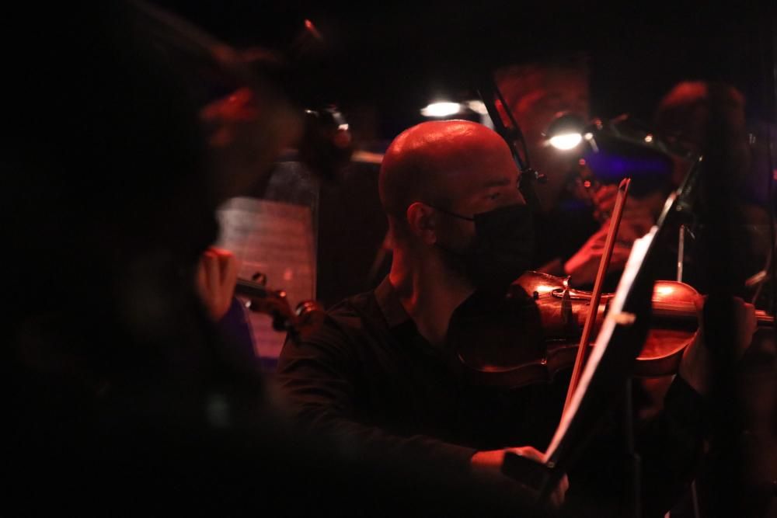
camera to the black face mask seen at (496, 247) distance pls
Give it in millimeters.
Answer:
2050 millimeters or so.
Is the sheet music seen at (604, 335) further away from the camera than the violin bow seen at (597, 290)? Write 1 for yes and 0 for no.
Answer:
0
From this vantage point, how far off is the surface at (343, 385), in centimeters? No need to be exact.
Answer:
193 centimeters from the camera.
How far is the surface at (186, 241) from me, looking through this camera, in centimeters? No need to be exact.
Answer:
About 138 centimeters.
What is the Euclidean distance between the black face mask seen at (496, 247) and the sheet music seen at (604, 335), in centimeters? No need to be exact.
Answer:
My estimate is 58 centimeters.
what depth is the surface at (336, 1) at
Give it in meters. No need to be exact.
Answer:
Close to 2.41 meters.
